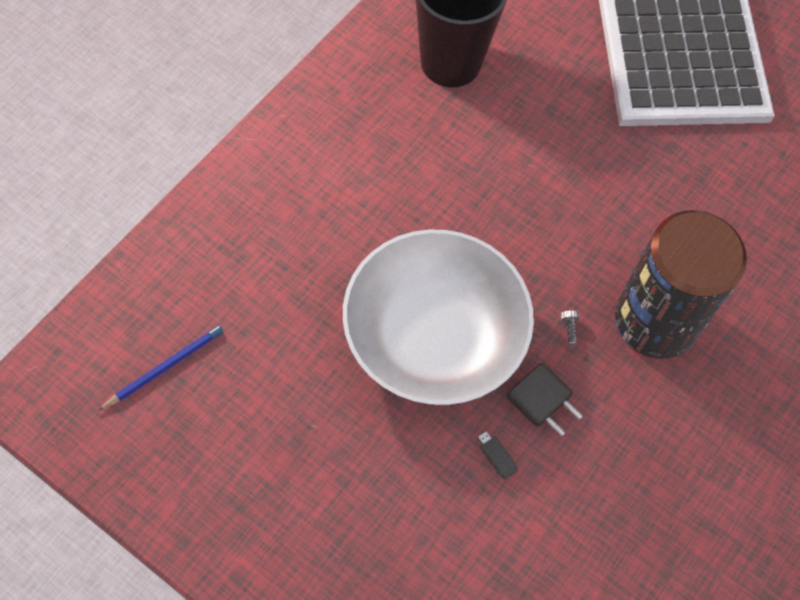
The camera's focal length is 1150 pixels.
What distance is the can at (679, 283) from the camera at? Around 77.0 cm
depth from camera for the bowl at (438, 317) Around 87.9 cm
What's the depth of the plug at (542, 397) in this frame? Around 84.5 cm
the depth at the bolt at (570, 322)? Around 87.6 cm
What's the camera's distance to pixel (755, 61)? Around 98.2 cm
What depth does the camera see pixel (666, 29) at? Around 98.8 cm
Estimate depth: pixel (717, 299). Around 78.0 cm
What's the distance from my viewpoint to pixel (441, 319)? Around 87.8 cm
